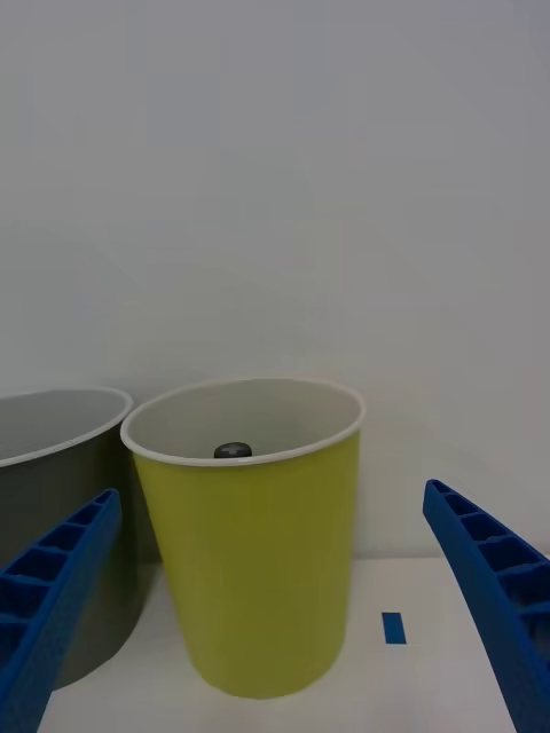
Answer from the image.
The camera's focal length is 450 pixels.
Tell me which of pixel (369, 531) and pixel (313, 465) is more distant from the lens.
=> Pixel (369, 531)
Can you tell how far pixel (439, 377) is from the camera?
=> About 0.474 meters
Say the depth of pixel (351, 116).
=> About 0.413 meters
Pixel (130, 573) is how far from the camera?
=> About 0.447 meters
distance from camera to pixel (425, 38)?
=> About 0.393 meters
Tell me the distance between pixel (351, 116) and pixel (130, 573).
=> About 0.490 meters
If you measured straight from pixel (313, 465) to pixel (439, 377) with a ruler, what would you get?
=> About 0.224 meters
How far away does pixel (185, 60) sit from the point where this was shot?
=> About 0.411 meters
